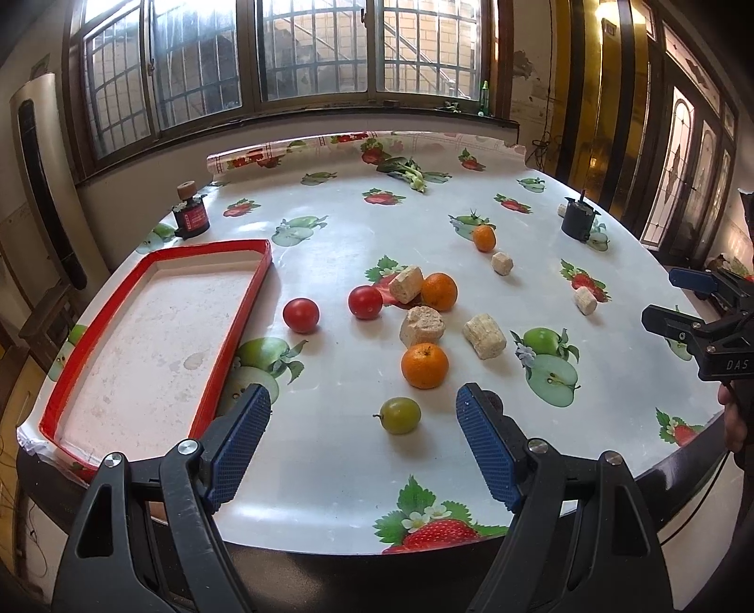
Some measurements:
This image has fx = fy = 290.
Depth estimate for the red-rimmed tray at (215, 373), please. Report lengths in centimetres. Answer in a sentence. Seen from the camera, the red-rimmed tray at (215, 373) lies at a depth of 19.1 centimetres.
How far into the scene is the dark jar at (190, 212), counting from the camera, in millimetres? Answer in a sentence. The dark jar at (190, 212) appears at a camera distance of 404 millimetres.
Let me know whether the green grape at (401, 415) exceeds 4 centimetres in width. no
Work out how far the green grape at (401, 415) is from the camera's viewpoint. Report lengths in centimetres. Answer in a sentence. The green grape at (401, 415) lies at roughly 18.0 centimetres from the camera.
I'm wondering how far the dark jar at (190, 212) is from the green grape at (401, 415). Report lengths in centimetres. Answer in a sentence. The distance of the green grape at (401, 415) from the dark jar at (190, 212) is about 44.8 centimetres.
